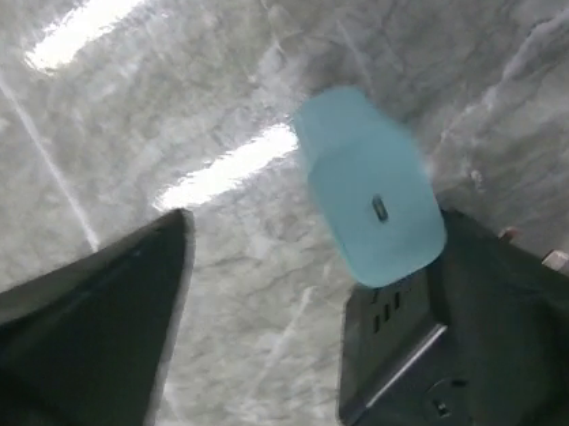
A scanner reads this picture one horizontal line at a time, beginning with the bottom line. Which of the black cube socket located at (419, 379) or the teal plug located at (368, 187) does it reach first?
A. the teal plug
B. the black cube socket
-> B.
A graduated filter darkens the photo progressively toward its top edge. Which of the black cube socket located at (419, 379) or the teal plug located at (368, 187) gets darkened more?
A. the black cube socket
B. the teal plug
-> B.
